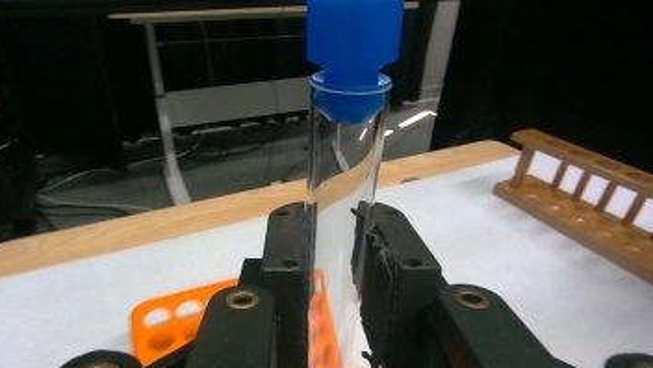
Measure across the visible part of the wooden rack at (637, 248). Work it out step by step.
Actual span ≈ 8.9 cm
Opposite edges: (586, 243), (629, 166)
Apparent span = √((629 - 586)² + (243 - 166)²) = 88 px
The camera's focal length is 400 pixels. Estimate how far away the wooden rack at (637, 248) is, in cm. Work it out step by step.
Depth = focal length · actual span / apparent span = 400 · 8.9 / 88 = 40.5 cm
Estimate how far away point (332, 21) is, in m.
0.060
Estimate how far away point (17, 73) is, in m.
1.616
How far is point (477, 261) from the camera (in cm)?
41.8
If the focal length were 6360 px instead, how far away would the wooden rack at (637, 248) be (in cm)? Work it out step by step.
Depth = focal length · actual span / apparent span = 6360 · 8.9 / 88 = 643.2 cm
